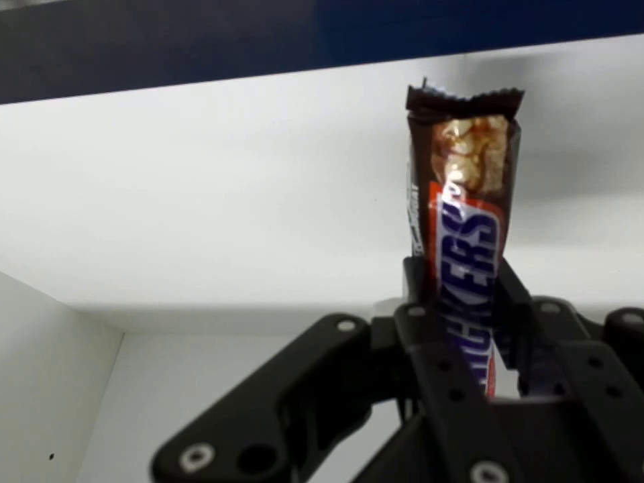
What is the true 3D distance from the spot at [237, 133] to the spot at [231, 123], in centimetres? Approximately 0.6 centimetres.
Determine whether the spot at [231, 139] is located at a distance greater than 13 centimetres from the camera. Yes
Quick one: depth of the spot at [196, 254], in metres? I'd estimate 0.344 metres.
